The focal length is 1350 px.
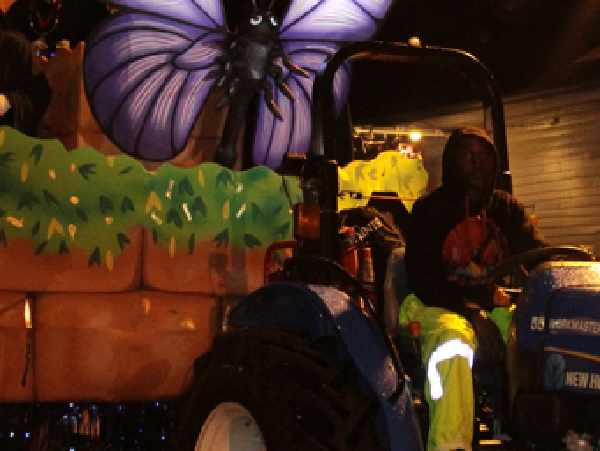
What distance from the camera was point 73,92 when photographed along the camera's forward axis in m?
6.82

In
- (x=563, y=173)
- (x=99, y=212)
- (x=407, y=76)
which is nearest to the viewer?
(x=99, y=212)

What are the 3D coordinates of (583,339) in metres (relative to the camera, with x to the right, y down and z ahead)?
(0.84, 0.34, 3.99)

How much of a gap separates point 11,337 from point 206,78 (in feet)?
5.40

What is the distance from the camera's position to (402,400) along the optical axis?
4.48m

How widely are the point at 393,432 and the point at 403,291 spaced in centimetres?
71

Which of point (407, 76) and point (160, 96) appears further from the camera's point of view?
point (407, 76)

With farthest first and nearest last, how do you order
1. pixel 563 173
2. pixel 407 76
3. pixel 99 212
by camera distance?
pixel 407 76, pixel 563 173, pixel 99 212

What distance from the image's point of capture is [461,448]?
431 centimetres

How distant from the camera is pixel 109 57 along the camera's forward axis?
6.61 meters

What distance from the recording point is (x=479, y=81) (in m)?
5.30

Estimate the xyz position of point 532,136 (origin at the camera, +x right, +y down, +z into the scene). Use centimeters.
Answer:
(337, -129, 1947)

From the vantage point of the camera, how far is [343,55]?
5040 millimetres

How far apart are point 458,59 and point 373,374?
52.8 inches

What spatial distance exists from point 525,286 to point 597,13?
17.2 meters

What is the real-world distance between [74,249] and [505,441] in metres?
2.62

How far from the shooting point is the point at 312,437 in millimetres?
4499

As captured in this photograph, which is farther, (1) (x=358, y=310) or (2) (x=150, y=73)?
(2) (x=150, y=73)

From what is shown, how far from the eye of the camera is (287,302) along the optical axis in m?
5.20

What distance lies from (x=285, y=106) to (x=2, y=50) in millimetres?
1559

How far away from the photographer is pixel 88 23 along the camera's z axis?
8735 mm

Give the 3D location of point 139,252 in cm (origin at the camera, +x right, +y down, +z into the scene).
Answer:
(-75, 13, 646)

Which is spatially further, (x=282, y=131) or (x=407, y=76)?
(x=407, y=76)
